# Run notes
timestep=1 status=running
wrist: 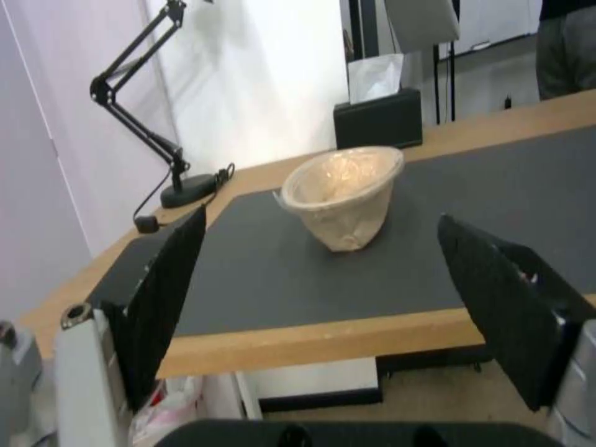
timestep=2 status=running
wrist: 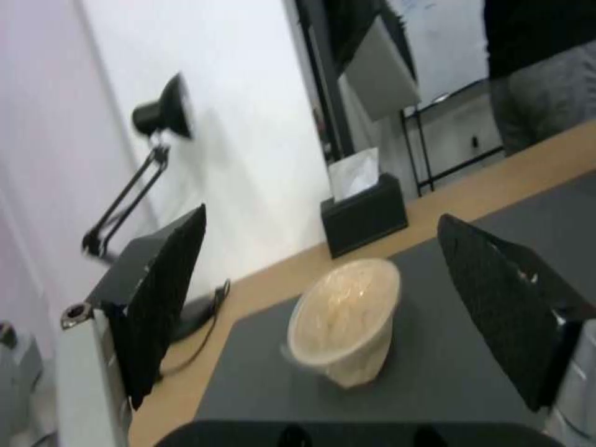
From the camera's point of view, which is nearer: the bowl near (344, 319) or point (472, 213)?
bowl near (344, 319)
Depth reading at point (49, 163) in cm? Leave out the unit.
87.3
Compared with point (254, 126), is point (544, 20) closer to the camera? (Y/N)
N
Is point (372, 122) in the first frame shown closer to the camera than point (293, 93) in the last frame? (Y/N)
Y
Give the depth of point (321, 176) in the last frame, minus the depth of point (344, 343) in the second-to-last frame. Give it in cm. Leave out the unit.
58.5
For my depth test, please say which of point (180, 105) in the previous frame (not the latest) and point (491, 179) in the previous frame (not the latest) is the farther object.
point (180, 105) in the previous frame (not the latest)
